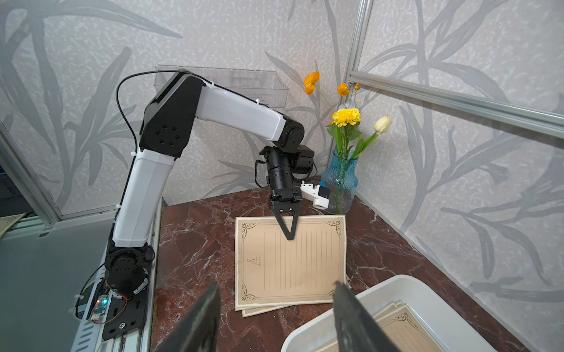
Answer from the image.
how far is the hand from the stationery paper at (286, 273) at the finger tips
Approximately 388 millimetres

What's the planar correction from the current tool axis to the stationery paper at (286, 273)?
23 millimetres to the right and 296 millimetres down

